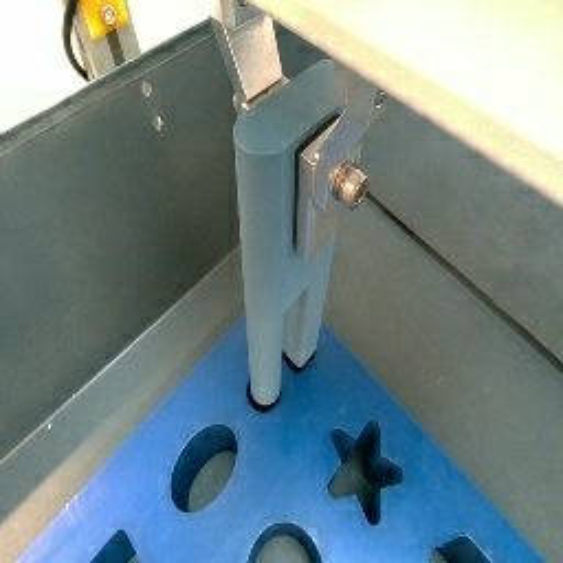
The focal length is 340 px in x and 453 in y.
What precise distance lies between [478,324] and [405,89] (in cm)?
29.4

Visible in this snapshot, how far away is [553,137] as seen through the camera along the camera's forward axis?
0.176 ft

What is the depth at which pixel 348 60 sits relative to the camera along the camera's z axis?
0.238 ft

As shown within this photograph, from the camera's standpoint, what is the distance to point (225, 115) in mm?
288

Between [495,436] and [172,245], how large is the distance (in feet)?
0.938

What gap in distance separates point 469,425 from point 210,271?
0.244 metres

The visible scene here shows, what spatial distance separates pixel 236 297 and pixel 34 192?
0.166 m

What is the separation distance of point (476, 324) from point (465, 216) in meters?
0.076

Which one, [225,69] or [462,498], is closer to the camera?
[462,498]

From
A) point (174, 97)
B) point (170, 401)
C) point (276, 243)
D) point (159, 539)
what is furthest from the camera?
point (174, 97)

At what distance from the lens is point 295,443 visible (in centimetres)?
21.5

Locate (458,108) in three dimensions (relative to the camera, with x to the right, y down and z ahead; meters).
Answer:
(0.033, -0.023, 0.061)

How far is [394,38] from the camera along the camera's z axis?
0.213 feet

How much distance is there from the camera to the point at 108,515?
0.197 m

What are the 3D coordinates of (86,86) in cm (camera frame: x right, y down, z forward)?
(-12.1, -9.4, 21.9)

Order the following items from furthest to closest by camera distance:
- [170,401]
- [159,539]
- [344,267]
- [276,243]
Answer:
[344,267] → [170,401] → [159,539] → [276,243]

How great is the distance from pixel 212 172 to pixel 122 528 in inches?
8.20

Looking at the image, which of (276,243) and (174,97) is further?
(174,97)

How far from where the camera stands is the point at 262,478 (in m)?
0.206

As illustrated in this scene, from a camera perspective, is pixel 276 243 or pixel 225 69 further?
pixel 225 69

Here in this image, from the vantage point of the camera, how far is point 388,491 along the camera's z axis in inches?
7.94

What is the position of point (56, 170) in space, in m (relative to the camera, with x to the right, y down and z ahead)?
(-0.141, -0.054, 0.219)

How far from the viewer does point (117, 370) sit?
28.9 cm
